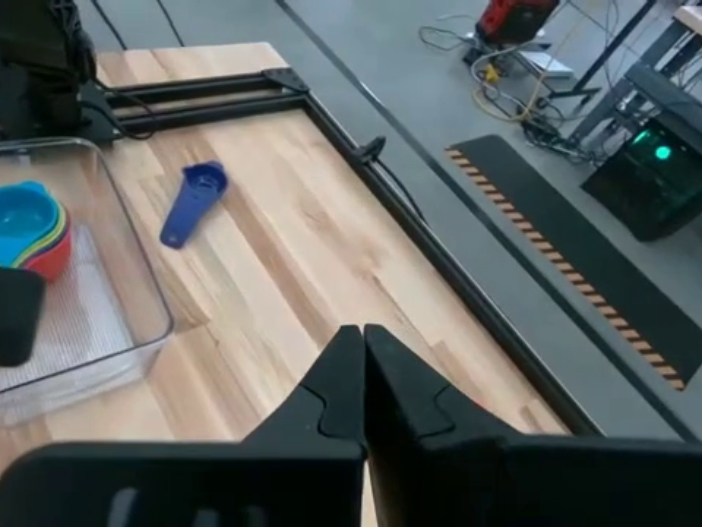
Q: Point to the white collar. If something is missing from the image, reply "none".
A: none
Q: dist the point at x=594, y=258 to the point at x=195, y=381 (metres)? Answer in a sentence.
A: The segment joining the point at x=594, y=258 and the point at x=195, y=381 has a length of 2.40 m.
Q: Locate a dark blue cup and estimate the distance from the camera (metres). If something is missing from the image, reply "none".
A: x=190, y=202, 0.55 m
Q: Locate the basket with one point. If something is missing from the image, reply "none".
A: x=138, y=299
